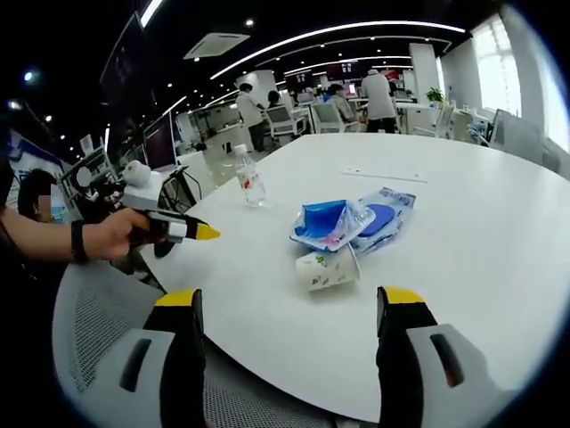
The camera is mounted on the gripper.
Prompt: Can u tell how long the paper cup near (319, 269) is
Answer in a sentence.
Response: I'd guess 8.1 cm.

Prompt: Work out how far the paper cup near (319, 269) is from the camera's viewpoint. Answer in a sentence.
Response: That's 23.9 cm.

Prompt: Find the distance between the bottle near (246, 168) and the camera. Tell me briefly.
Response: Roughly 46.4 cm.

